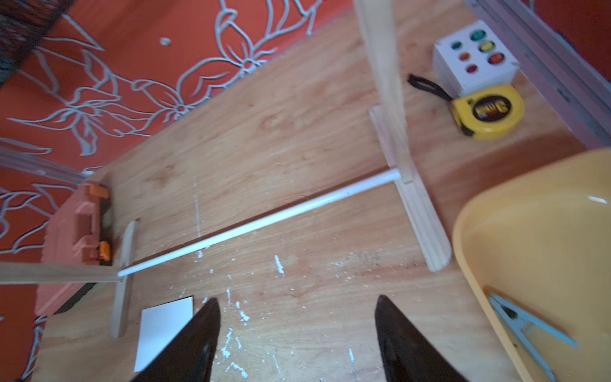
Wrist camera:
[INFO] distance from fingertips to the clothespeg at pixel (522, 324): 0.231 m
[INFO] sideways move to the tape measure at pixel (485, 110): Right 0.214 m
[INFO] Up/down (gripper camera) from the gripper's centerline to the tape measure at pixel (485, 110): Up
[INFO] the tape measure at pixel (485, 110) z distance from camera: 0.246 m
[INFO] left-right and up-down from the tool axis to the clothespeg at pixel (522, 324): Right 0.199 m, down 0.101 m
